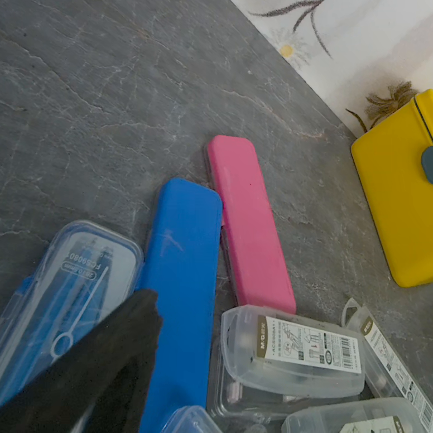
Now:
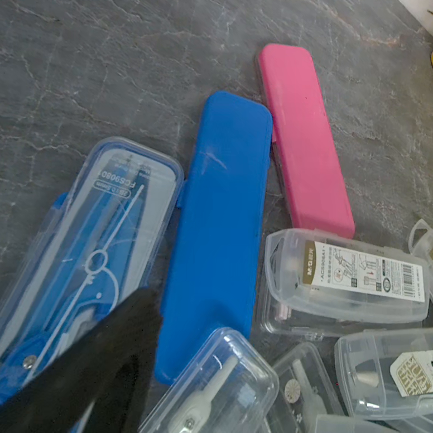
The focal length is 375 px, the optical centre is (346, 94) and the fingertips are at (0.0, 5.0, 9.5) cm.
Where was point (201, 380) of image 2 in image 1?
out of view
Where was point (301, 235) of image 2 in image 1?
[253, 310]
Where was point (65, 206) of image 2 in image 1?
[31, 289]
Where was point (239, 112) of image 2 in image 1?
[194, 197]
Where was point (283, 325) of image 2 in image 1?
[235, 407]
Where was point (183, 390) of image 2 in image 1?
out of view
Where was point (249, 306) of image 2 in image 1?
[203, 390]
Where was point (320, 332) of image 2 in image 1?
[267, 414]
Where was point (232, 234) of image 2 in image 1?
[189, 314]
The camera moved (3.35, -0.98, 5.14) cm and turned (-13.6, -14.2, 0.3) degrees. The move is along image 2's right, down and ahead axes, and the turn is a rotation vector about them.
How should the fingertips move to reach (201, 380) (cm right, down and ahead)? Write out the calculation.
In image 1: out of view, so can't triangulate
Depth ≈ 18.4 cm
Right of the camera ≈ -7.2 cm
Down from the camera ≈ 13.2 cm
From the fingertips = (right, down, depth) - fingertips = (-7.2, 13.2, 18.4) - (0.0, 5.0, 9.5) = (-7.2, 8.2, 8.9) cm
Between the fingers? no
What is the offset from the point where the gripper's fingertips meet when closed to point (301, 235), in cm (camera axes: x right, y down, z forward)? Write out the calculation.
In image 1: (253, 310)
Lens distortion: small
Without the rotation = (253, 310) rotated by (13.6, 14.2, -0.3) degrees = (353, 200)
Disparity in x = 353 - 301 = 52 px
Pixels from centre = 353 - 346 = 7 px
Depth = (focal length · move right - pixels from centre · move ahead) / disparity = (375 · 3.35 - 7 · 5.14) / 52 = (1256.25 - 35.98) / 52 = 1220.27 / 52 = 23.5 cm
Right of the camera ≈ -2.8 cm
Down from the camera ≈ 8.3 cm
From the fingertips = (right, down, depth) - fingertips = (-2.8, 8.3, 23.5) - (0.0, 5.0, 9.5) = (-2.8, 3.3, 14.0) cm
Between the fingers? no
